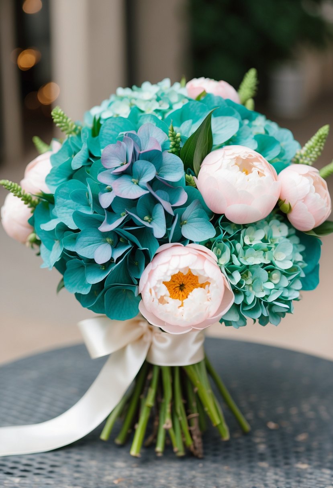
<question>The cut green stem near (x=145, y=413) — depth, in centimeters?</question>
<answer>~73.4 centimeters</answer>
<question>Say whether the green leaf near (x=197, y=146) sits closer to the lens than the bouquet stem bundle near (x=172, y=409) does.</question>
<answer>yes</answer>
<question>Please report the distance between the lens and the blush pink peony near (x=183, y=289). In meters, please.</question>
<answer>~0.633 meters</answer>
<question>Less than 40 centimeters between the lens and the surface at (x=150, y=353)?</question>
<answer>no</answer>
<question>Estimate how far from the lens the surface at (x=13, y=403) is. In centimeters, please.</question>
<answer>~82.8 centimeters</answer>
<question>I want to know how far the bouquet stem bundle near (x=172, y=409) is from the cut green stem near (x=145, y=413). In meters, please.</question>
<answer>~0.027 meters</answer>
